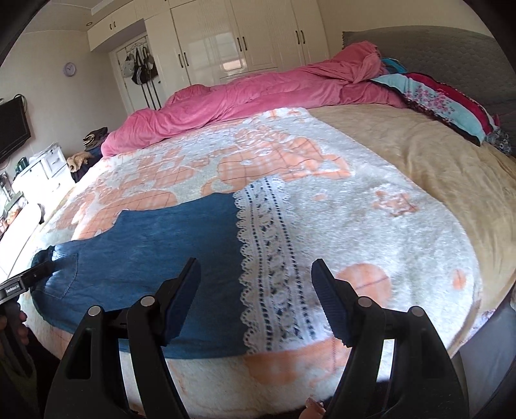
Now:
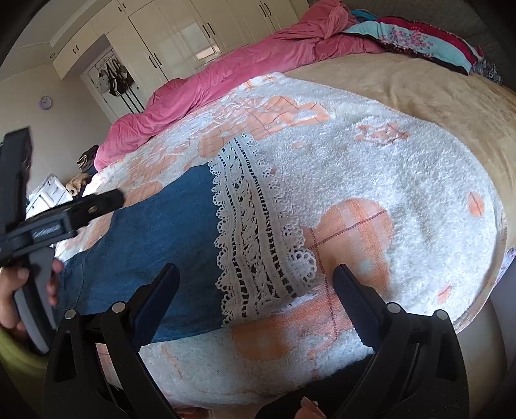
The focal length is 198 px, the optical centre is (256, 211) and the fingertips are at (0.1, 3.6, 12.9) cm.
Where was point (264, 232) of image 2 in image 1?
[294, 284]
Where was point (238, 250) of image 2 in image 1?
[265, 292]
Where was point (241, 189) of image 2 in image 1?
[269, 233]
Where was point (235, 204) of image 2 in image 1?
[261, 246]
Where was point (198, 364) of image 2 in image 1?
[206, 383]
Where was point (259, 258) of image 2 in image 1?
[288, 305]
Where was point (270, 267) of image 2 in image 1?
[299, 315]
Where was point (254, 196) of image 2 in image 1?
[284, 246]
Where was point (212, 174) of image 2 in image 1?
[237, 208]
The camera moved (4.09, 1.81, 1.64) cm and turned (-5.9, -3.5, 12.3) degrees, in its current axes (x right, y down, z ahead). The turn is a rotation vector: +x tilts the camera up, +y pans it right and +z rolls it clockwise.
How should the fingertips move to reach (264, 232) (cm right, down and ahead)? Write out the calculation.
Match in image 1: (294, 284)
Lens distortion: small
Corrected for the turn = (294, 284) rotated by (5.9, 3.5, -12.3) degrees = (318, 252)
Shift in x = 318 - 264 = 54 px
Pixels from centre = 318 - 256 = 62 px
Depth = (focal length * move right - pixels from centre * move ahead) / shift = (198 * 4.09 - 62 * 1.64) / 54 = (809.82 - 101.68) / 54 = 708.14 / 54 = 13.1 cm
Right of the camera = (x - centre x) * depth / focal length = (264 - 256) * 13.1 / 198 = 0.5 cm
Down from the camera = (y - centre y) * depth / focal length = (232 - 211) * 13.1 / 198 = 1.4 cm
From the fingertips = (right, down, depth) - fingertips = (0.5, 1.4, 13.1) - (0.1, 3.6, 12.9) = (0.4, -2.2, 0.2) cm
Is that point where the fingertips would close? no
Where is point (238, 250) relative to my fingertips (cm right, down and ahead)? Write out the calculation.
Match in image 1: (265, 292)
Lens distortion: small
Corrected for the turn = (265, 292) rotated by (5.9, 3.5, -12.3) degrees = (291, 265)
Shift in x = 291 - 238 = 53 px
Pixels from centre = 291 - 256 = 35 px
Depth = (focal length * move right - pixels from centre * move ahead) / shift = (198 * 4.09 - 35 * 1.64) / 53 = (809.82 - 57.4) / 53 = 752.42 / 53 = 14.2 cm
Right of the camera = (x - centre x) * depth / focal length = (238 - 256) * 14.2 / 198 = -1.3 cm
Down from the camera = (y - centre y) * depth / focal length = (250 - 211) * 14.2 / 198 = 2.8 cm
From the fingertips = (right, down, depth) - fingertips = (-1.3, 2.8, 14.2) - (0.1, 3.6, 12.9) = (-1.4, -0.8, 1.3) cm
Is that point where the fingertips would close? maybe
